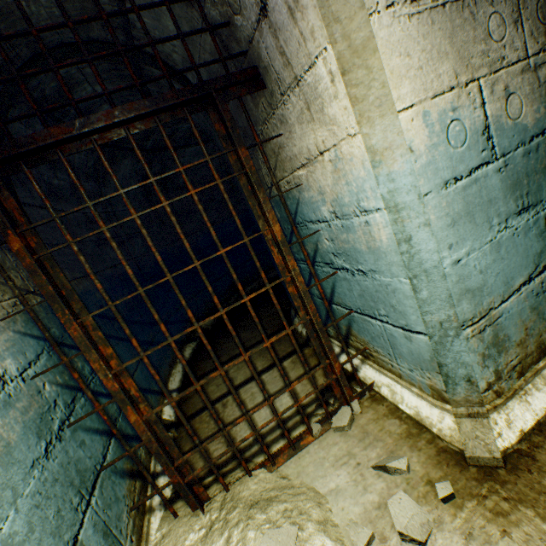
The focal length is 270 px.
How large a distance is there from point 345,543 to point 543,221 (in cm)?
178

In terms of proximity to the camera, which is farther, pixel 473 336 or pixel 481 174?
pixel 473 336

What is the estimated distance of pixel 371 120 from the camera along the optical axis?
1.05m

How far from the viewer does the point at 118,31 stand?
1918mm

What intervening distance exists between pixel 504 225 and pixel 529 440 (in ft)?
3.36

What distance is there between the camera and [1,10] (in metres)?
1.52

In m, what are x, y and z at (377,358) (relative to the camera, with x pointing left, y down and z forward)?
(-0.72, 0.59, 1.88)

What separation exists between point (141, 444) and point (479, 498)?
164 cm

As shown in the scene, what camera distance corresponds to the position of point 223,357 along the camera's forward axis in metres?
3.49

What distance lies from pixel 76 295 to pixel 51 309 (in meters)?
0.68

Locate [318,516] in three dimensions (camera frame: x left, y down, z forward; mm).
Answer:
(-223, 1188, 1332)

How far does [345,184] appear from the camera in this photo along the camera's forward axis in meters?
1.31

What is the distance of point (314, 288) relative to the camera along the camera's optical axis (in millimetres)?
2301

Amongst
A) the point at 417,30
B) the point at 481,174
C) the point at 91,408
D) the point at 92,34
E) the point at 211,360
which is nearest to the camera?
the point at 417,30

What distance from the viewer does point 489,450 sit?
1260 millimetres

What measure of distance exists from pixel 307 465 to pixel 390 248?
1374mm

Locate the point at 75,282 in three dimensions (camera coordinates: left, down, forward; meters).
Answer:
(1.66, 0.08, 2.29)

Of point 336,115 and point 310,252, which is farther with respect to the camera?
point 310,252

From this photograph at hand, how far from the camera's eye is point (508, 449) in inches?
50.4

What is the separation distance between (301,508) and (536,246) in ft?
5.73

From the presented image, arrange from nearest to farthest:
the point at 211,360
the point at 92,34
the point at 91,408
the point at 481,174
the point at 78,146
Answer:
1. the point at 481,174
2. the point at 78,146
3. the point at 91,408
4. the point at 92,34
5. the point at 211,360

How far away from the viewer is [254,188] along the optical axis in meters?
1.48
